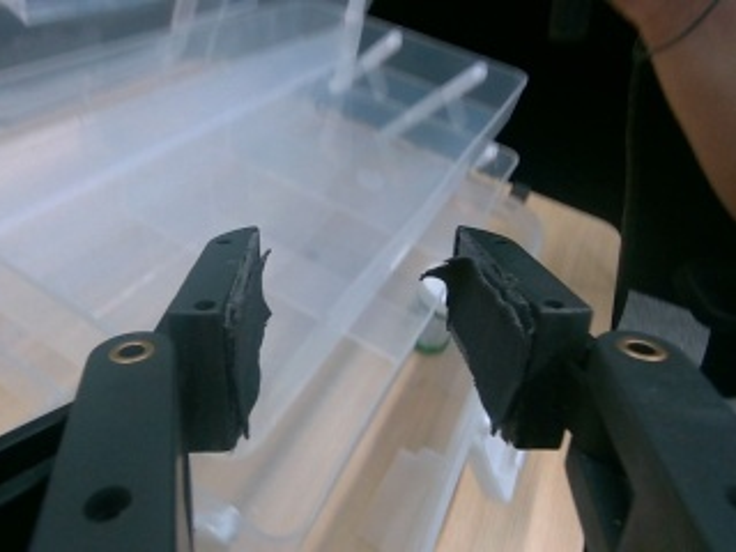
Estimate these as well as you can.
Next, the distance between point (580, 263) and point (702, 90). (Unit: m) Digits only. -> 0.194
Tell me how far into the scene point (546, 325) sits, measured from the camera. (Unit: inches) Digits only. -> 3.1
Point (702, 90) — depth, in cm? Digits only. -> 35.5
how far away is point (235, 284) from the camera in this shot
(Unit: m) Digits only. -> 0.087
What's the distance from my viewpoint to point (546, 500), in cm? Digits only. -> 31.2
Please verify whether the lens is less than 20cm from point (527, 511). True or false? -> False
